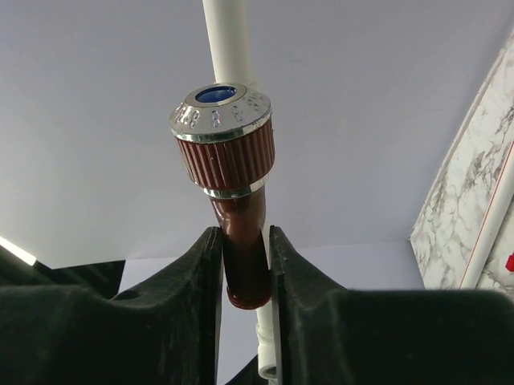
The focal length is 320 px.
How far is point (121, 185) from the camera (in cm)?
74.1
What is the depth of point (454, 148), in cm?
64.4
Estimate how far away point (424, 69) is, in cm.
52.4
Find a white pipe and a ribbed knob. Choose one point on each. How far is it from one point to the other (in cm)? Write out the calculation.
White pipe: pixel (495, 218), depth ≈ 52.3 cm
Ribbed knob: pixel (222, 128), depth ≈ 9.9 cm
Difference across the image ≈ 41.3 cm
Depth difference = 52.3 - 9.9 = 42.4 cm
Straight-line distance = √(difference across the image² + depth difference²) = √(41.3² + 42.4²) = 59.2 cm
